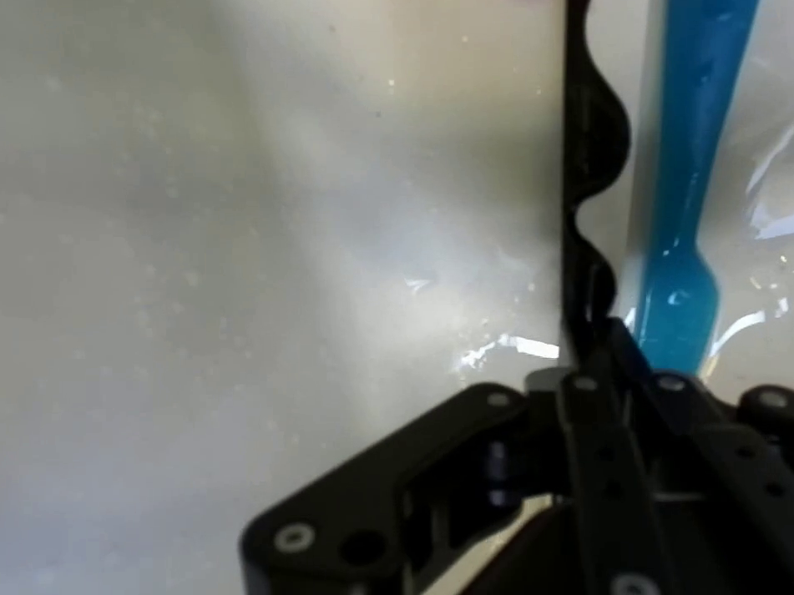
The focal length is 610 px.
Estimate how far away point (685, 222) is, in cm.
17.0
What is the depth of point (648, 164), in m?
0.164
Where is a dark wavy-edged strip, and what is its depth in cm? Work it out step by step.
Pixel: (594, 112)
Opposite edges: (562, 177), (616, 178)
Size in pixels = sqrt((616 - 562)**2 + (178 - 177)**2) = 54 px
Physical size ~ 1.4 cm
Distance = focal length * physical size / size in pixels = 610 * 1.4 / 54 = 15.8 cm
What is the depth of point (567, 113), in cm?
16.1
